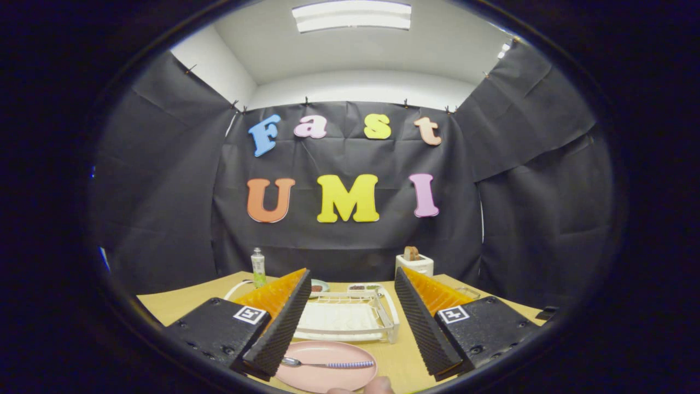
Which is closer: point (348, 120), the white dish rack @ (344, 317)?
The white dish rack @ (344, 317).
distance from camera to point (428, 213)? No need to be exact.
101 centimetres.
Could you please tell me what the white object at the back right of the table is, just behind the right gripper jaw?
It is a white toaster with bread sticking out of the top.
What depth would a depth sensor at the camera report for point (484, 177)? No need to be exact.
93 centimetres.
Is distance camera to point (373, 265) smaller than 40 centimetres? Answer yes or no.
No.
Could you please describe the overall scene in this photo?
A wide fisheye view shows a wooden table surrounded by black cloth, with colourful letters on the back one. Several kitchen things are on the table, and a gripper's two dark and orange jaws reach in from either side.
